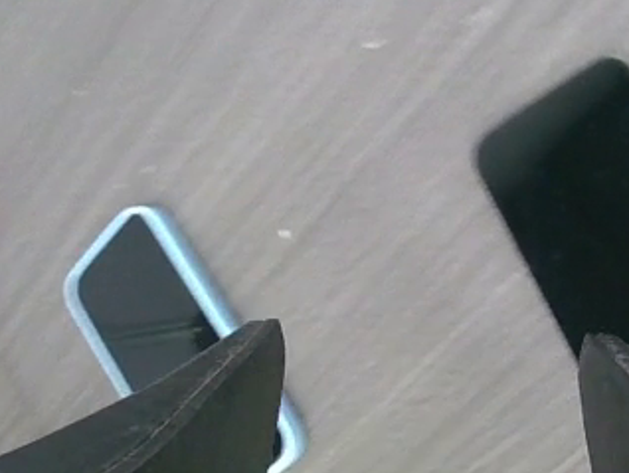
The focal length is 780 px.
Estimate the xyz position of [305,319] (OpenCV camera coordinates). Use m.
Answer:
(-0.003, 0.038, 0.361)

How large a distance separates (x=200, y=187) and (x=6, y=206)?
0.146 metres

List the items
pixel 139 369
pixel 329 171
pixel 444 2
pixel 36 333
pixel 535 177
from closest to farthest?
pixel 535 177, pixel 444 2, pixel 329 171, pixel 139 369, pixel 36 333

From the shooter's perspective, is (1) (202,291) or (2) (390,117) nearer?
(2) (390,117)

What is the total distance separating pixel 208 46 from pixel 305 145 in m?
0.075

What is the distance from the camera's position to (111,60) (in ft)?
1.396

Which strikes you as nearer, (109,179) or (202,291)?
(202,291)

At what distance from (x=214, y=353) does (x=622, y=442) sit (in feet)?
0.222

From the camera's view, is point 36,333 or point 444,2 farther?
point 36,333

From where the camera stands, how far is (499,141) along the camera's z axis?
29.9cm

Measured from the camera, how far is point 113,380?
414 millimetres

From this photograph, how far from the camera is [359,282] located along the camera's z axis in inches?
13.56

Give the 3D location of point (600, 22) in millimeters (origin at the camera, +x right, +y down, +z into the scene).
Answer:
(107, -81, 281)

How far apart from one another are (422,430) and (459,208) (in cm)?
9.7

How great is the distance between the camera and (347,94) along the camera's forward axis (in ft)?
1.132

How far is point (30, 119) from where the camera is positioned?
1.518 feet

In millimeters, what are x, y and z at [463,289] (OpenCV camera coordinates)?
(62, 22, 315)

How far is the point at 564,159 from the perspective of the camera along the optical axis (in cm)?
28.3

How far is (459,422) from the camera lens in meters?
0.318

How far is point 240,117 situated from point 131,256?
91 mm

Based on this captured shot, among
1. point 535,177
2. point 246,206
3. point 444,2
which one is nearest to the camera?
point 535,177

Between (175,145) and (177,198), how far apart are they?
27 millimetres

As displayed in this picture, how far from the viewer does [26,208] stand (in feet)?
1.534
